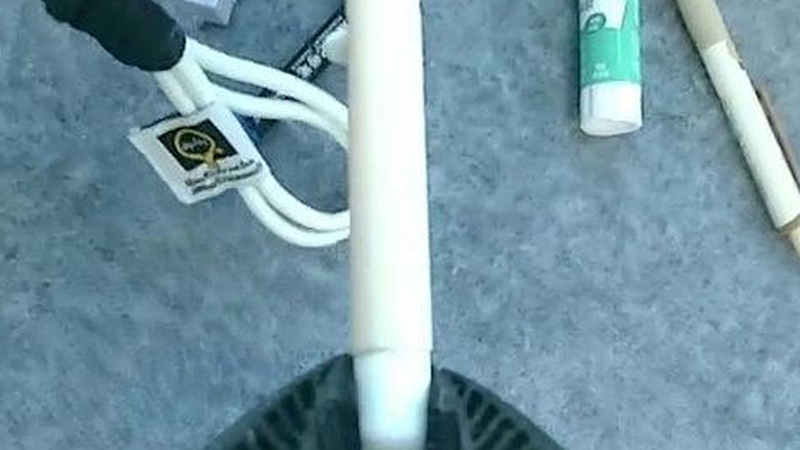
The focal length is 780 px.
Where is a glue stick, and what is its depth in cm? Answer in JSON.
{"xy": [609, 11], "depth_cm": 25.0}
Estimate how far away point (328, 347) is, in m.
0.249
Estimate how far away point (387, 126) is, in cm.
12.7
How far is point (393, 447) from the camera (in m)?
0.120
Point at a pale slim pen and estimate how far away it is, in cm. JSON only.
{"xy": [766, 149], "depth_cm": 25.8}
